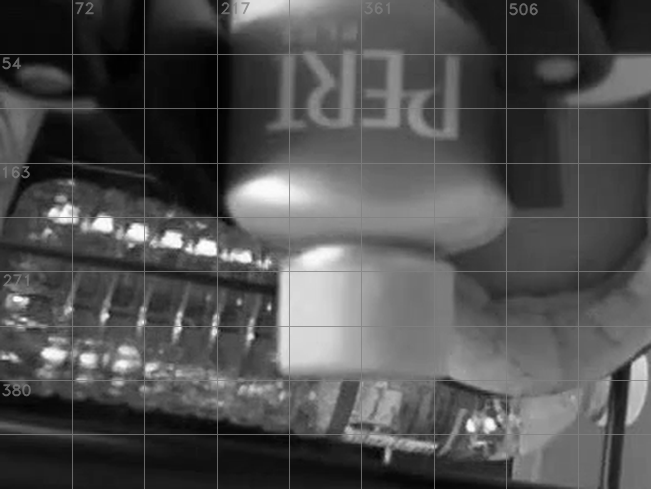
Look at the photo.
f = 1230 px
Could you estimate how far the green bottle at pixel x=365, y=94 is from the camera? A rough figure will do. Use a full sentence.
From where the picture was taken, the green bottle at pixel x=365, y=94 is about 15 centimeters away.
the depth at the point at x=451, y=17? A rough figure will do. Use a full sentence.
Measured from the camera, the point at x=451, y=17 is 16 centimeters away.
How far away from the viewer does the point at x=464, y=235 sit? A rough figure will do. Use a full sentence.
The camera is separated from the point at x=464, y=235 by 16 centimeters.
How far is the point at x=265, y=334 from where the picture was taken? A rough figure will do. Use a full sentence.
The image puts the point at x=265, y=334 at a depth of 37 centimeters.
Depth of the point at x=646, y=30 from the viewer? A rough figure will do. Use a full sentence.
In camera coordinates, the point at x=646, y=30 has a depth of 12 centimeters.
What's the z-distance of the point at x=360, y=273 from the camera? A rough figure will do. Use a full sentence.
The point at x=360, y=273 has a depth from the camera of 16 centimeters.
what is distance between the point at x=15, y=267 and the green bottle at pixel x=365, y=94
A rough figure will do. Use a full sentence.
A straight line from the point at x=15, y=267 to the green bottle at pixel x=365, y=94 would be 22 centimeters long.
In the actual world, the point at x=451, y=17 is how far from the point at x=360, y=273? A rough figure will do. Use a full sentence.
The actual distance between the point at x=451, y=17 and the point at x=360, y=273 is close to 3 centimeters.
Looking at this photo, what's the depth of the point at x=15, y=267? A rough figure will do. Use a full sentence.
In camera coordinates, the point at x=15, y=267 has a depth of 36 centimeters.
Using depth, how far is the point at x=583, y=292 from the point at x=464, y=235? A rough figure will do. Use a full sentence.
The distance of the point at x=583, y=292 from the point at x=464, y=235 is about 7 centimeters.
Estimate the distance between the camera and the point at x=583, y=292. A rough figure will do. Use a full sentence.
The image puts the point at x=583, y=292 at a depth of 23 centimeters.
